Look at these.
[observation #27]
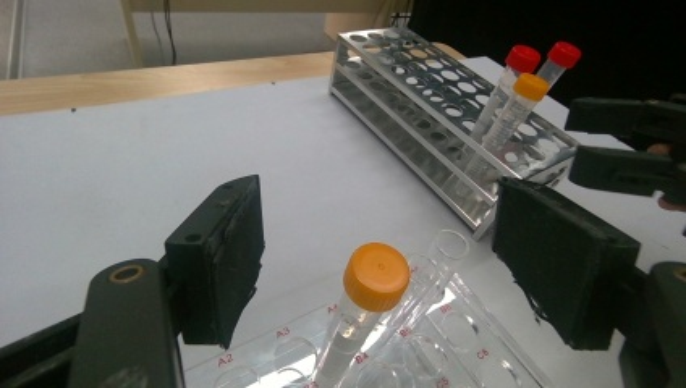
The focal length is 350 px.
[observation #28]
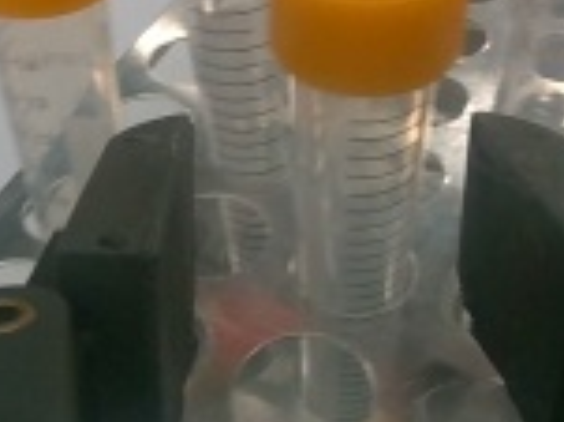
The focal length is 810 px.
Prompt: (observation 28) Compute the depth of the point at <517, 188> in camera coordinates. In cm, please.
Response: 8.4

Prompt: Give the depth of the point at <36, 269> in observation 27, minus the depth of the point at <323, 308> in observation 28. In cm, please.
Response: 9.6

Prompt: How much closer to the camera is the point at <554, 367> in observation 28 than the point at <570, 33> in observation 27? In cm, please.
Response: 95.2

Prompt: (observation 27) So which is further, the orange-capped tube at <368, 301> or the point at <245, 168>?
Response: point at <245, 168>

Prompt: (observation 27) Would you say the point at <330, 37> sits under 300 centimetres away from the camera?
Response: yes

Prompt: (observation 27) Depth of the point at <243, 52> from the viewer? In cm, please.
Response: 198.1

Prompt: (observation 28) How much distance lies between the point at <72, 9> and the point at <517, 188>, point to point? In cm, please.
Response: 5.6

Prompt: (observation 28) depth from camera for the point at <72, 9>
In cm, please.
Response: 9.8

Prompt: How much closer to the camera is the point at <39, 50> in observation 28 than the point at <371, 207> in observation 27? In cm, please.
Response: 20.3

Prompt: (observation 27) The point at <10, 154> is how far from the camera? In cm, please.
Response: 27.3

